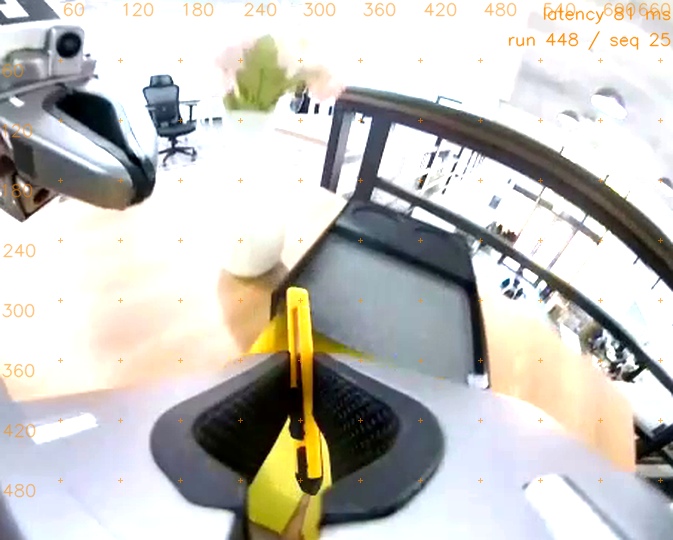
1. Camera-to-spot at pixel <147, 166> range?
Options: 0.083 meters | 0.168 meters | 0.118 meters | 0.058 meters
0.083 meters
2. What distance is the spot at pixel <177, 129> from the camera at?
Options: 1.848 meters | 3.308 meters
1.848 meters
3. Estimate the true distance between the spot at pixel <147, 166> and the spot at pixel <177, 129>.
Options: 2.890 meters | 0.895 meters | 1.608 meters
2.890 meters
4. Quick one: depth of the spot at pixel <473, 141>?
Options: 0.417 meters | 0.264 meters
0.417 meters
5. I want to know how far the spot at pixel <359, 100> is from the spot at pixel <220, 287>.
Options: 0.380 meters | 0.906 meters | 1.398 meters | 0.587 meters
0.587 meters
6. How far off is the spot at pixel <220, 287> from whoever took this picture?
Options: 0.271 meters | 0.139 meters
0.271 meters
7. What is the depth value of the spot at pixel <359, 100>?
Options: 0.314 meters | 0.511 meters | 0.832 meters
0.511 meters
